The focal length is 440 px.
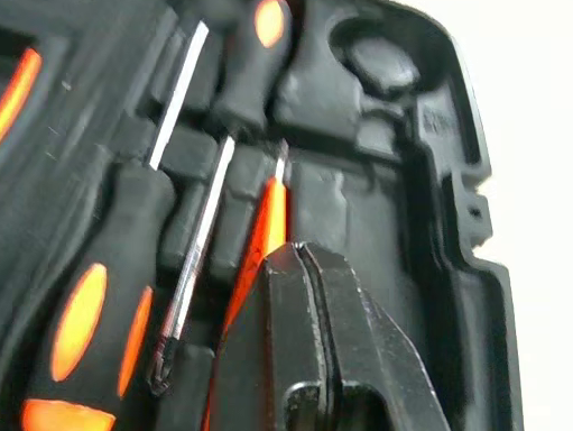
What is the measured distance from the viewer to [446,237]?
155 mm

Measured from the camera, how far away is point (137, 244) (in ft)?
0.40

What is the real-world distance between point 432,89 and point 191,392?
16.1 centimetres

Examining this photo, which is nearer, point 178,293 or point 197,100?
point 178,293

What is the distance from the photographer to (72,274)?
0.381 feet

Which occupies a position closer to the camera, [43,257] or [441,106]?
[43,257]

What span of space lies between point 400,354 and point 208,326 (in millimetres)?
78

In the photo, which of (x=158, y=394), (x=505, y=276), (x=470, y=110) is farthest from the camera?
(x=470, y=110)

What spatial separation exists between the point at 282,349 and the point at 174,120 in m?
0.12

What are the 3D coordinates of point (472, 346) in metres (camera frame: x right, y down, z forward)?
(0.055, 0.039, 0.133)

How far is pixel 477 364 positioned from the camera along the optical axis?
0.13 metres

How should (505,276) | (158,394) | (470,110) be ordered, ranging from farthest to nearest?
1. (470,110)
2. (505,276)
3. (158,394)

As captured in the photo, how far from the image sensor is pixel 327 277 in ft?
0.24

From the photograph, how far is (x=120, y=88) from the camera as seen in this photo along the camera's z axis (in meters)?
0.15

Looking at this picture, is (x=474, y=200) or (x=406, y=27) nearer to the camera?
(x=474, y=200)

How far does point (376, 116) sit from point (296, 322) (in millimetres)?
144

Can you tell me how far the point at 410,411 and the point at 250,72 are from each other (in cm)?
14.7

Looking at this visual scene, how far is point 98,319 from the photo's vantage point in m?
0.11

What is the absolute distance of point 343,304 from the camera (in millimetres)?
68

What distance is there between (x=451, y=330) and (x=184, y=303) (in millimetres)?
83

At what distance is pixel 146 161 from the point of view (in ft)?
0.47

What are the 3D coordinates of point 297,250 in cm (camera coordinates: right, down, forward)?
(0.2, 0.7, 8.8)

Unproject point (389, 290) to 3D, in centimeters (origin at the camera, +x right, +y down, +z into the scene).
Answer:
(3.6, 2.7, 15.8)
